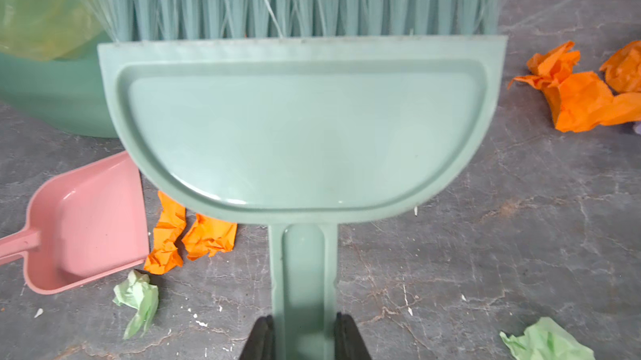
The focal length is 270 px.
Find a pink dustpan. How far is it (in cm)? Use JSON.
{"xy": [83, 236], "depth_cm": 33.6}
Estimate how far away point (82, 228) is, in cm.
34.0
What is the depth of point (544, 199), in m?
0.26
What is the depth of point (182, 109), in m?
0.08
